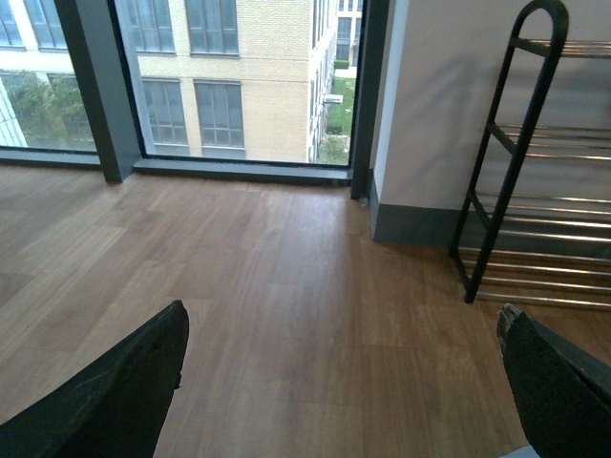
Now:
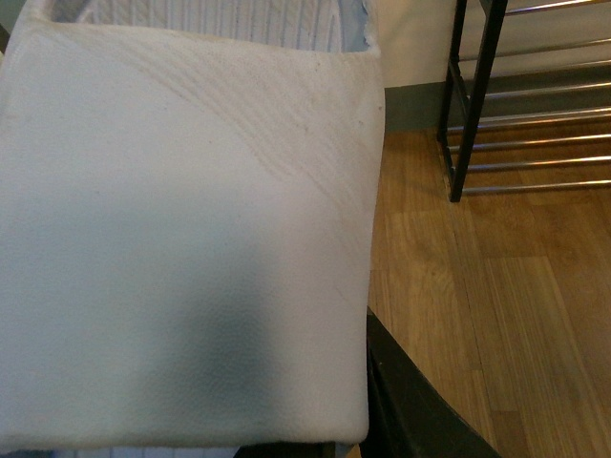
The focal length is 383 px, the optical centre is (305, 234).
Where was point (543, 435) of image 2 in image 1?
out of view
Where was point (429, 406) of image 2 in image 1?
on the gripper
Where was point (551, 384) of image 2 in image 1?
out of view
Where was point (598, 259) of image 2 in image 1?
hidden
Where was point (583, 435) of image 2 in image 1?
out of view
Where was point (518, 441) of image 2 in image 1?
out of view
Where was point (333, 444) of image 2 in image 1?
on the gripper
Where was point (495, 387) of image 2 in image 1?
out of view
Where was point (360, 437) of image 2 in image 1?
on the gripper
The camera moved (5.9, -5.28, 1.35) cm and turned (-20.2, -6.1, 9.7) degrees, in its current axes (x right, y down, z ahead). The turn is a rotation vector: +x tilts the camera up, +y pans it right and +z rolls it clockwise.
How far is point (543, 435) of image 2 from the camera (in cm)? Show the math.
In image 1: out of view, so can't triangulate
Estimated depth ~ 48.4 cm
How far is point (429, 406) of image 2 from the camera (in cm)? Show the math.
In image 1: it moves with the camera, so can't triangulate
Estimated depth ~ 6.3 cm
